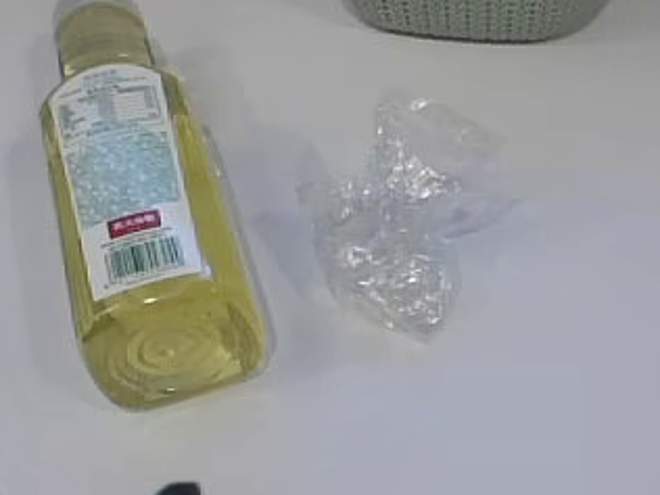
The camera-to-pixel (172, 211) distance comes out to 37.4 cm.
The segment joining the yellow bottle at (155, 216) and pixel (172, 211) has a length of 0.6 cm.
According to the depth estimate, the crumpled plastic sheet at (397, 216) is 43.9 cm from the camera.
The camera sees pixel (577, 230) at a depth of 42.7 cm.
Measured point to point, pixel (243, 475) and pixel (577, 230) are 17.2 cm apart.
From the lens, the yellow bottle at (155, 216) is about 37.2 cm away.
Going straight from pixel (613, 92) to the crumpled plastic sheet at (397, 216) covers 12.8 cm.
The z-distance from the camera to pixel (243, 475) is 37.2 cm.
